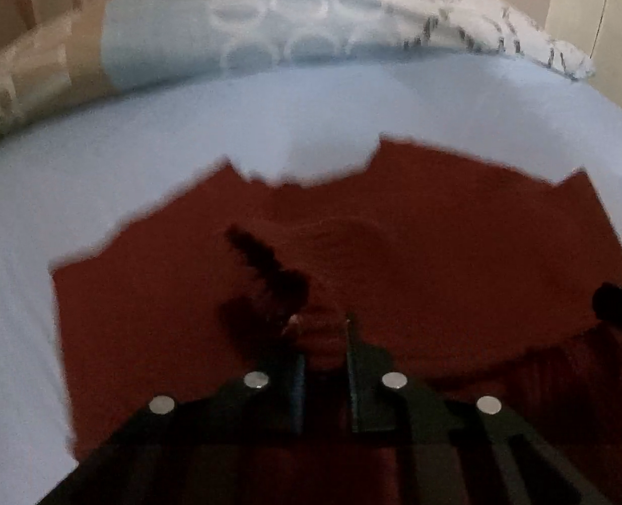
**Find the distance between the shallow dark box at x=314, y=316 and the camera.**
no shallow dark box in view

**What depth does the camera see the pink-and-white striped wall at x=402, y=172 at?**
not in frame

**What's the distance to the spot at pixel x=543, y=306 from the camera position?**
approximately 14.8 cm

**Does this frame include the dark red knitted sweater?**
yes

**camera to the spot at pixel x=171, y=4 distance pls**
approximately 34.3 cm

